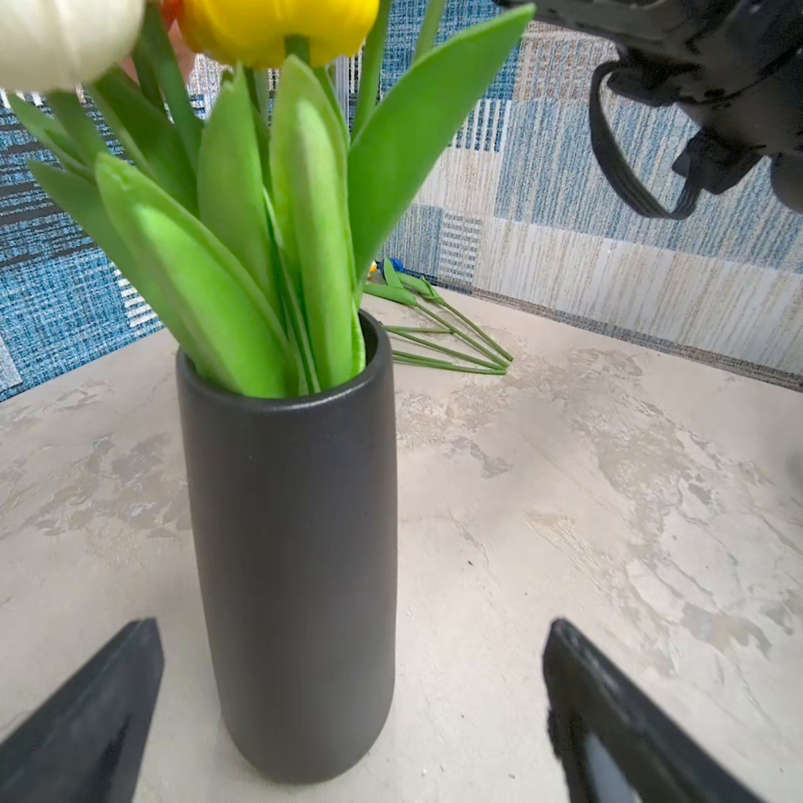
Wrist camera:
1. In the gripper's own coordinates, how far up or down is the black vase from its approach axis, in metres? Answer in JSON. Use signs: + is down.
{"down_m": -0.015}
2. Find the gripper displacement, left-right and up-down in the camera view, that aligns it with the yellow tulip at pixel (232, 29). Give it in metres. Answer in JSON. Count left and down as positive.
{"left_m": 0.019, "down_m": -0.105}
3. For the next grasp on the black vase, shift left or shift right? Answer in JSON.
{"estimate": "left"}
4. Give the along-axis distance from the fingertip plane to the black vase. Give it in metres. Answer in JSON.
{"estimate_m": 0.040}
